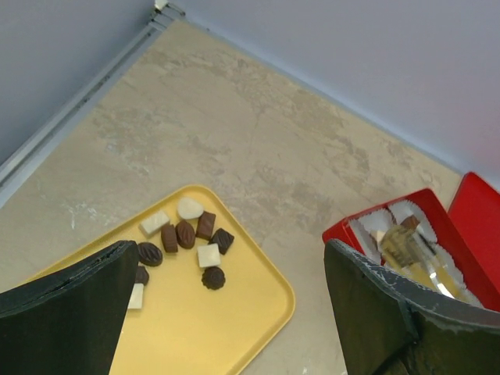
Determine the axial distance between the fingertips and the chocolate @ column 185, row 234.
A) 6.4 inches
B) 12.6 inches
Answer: A
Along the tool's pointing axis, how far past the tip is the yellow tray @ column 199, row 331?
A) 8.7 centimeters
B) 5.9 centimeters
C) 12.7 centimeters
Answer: B
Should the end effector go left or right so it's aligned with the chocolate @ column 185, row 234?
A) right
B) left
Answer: B
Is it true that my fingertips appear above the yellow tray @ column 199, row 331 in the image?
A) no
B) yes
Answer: B
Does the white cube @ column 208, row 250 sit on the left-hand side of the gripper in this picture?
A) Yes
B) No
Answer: A
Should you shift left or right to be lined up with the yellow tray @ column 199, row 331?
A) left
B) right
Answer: A
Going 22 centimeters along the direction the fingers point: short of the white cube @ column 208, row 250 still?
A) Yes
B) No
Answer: B
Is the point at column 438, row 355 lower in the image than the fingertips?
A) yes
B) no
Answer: A
